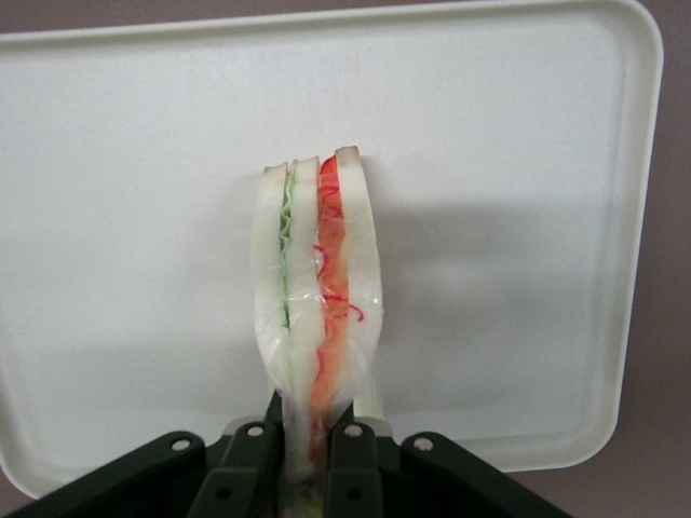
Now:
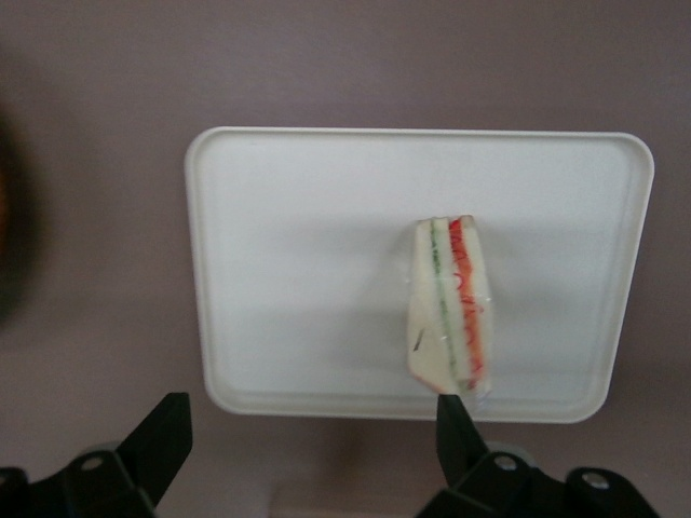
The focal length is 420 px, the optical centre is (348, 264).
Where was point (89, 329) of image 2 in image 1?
out of view
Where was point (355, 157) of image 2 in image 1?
[170, 81]
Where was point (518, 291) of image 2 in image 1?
[466, 278]
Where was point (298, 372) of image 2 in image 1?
[148, 434]
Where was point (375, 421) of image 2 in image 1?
hidden
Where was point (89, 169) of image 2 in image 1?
out of view
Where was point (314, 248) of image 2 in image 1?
[133, 241]
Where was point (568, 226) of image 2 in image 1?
[532, 165]
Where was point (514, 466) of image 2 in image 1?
on the gripper
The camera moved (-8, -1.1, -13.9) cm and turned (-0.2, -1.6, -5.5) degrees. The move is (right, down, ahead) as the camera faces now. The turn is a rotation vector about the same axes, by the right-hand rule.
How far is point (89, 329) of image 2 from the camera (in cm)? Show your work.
In image 1: out of view, so can't triangulate
Depth by eye ≈ 40.2 cm
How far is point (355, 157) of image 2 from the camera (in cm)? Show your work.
In image 1: (170, 81)
Lens distortion: small
With the camera's turn undone = (170, 81) rotated by (0.2, 1.6, 5.5) degrees = (202, 66)
Disparity in x = 202 - 355 = -153 px
Pixels from centre = 202 - 348 = -146 px
Depth = (focal length × move right - pixels from centre × move ahead) / disparity = (420 × (-8) - (-146) × (-13.9)) / (-153) = (-3360 - 2029.4) / (-153) = -5389.4 / (-153) = 35.2 cm
